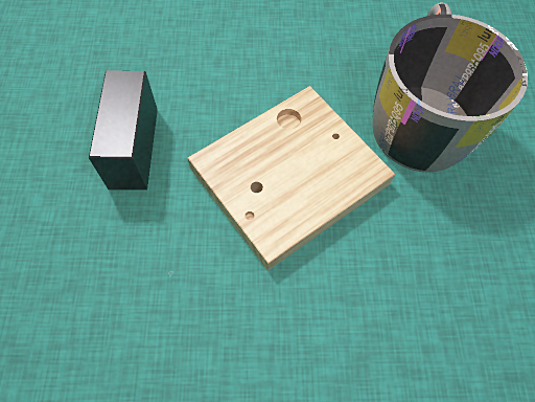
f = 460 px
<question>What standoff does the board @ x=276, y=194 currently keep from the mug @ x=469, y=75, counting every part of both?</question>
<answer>about 1.0 cm</answer>
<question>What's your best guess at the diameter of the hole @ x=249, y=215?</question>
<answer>about 0.6 cm</answer>
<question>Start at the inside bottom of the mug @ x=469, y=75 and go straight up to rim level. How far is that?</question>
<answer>about 5.7 cm</answer>
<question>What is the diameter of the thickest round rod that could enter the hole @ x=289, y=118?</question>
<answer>about 1.6 cm</answer>
